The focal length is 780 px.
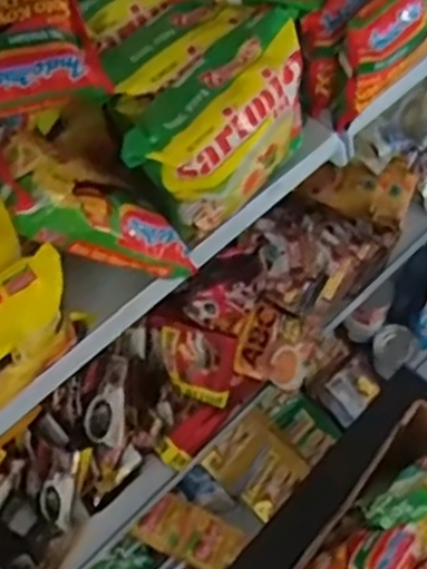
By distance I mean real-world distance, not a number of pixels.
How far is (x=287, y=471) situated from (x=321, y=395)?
0.14 metres

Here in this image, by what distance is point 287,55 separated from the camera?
508mm

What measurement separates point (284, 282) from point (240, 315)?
71mm

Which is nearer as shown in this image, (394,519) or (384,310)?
(394,519)

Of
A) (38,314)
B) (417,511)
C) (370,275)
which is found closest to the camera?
(38,314)

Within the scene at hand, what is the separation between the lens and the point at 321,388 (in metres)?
1.27

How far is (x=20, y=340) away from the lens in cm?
44.5

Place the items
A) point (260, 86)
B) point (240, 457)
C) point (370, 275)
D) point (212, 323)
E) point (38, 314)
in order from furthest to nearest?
point (240, 457) → point (370, 275) → point (212, 323) → point (260, 86) → point (38, 314)

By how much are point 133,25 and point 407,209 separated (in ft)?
1.73

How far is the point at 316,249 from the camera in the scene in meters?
0.93

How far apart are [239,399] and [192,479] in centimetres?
39.1

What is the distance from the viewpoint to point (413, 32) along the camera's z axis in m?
0.54

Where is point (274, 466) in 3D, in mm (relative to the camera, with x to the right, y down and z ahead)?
(94, 273, 1207)

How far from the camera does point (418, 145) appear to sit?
103.2cm

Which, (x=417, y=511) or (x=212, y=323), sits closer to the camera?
(x=417, y=511)

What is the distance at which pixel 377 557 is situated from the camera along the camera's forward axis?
2.353 feet

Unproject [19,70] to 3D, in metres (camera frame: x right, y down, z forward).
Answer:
(-0.117, -0.129, 0.470)

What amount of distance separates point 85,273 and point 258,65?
0.18m

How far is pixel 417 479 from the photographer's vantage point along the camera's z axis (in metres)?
0.75

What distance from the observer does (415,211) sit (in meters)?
1.01

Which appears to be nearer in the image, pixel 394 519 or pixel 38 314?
pixel 38 314

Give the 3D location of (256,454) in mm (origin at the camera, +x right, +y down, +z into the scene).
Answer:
(67, 256, 1205)

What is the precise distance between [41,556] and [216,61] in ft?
1.80
